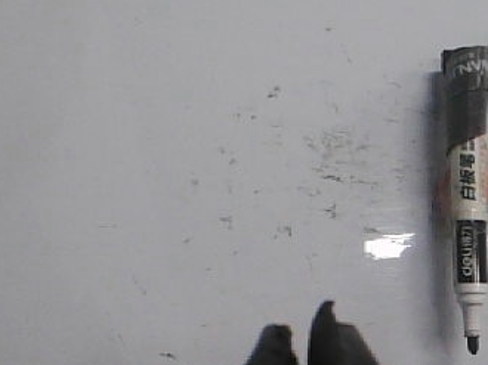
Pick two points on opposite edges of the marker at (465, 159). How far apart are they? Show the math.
True span ≈ 13.0 cm
Edge pixels: (465, 48), (465, 336)
Span in the image = 336 - 48 = 288 px
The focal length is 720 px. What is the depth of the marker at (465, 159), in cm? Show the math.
Distance from the camera = focal length * true span / span in the image = 720 * 13.0 / 288 = 32.5 cm
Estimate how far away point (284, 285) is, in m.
0.344
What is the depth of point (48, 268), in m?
0.346
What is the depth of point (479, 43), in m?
0.360
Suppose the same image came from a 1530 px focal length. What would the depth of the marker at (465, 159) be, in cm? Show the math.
Distance from the camera = focal length * true span / span in the image = 1530 * 13.0 / 288 = 69.1 cm
